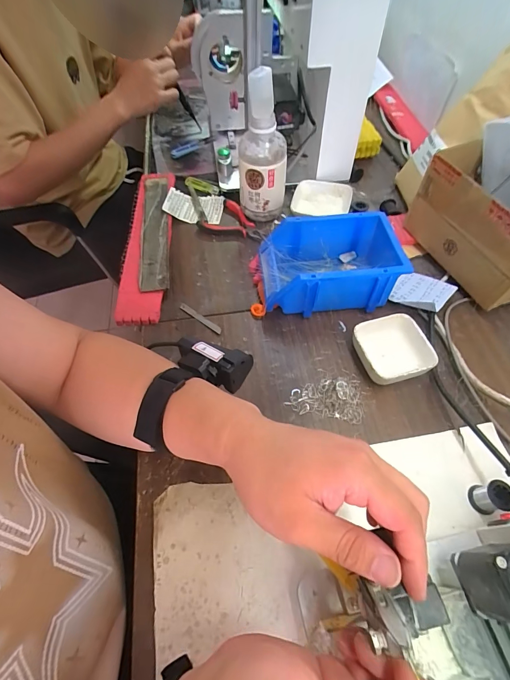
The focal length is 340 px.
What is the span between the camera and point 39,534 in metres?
0.255

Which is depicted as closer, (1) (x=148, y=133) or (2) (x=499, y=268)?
(2) (x=499, y=268)

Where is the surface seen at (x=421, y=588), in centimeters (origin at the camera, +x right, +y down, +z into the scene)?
(9.4, 13.9, 18.9)

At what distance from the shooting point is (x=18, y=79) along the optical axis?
1.768 feet

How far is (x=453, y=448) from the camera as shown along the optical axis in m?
0.371

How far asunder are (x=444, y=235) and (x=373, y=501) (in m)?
0.434

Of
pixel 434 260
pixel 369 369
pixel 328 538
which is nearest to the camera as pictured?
pixel 328 538

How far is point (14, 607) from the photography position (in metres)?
0.242

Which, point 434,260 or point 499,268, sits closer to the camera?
point 499,268

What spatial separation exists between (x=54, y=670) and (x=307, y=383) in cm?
33.7

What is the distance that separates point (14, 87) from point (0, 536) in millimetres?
654

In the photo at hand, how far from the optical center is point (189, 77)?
850 millimetres

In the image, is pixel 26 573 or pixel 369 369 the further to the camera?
pixel 369 369

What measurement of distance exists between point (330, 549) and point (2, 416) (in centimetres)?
26.0

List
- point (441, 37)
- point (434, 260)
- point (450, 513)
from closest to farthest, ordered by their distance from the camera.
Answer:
1. point (450, 513)
2. point (434, 260)
3. point (441, 37)

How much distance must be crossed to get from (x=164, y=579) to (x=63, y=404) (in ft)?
0.620

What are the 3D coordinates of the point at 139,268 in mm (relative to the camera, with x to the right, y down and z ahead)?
(-171, -106, 501)

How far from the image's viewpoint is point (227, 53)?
2.361 feet

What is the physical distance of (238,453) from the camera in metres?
0.236

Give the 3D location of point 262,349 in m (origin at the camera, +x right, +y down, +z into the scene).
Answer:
(0.010, 0.012, 0.447)

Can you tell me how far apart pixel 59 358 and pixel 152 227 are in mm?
325

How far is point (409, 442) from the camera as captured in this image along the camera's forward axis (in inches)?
14.72

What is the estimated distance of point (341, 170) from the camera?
0.923 meters
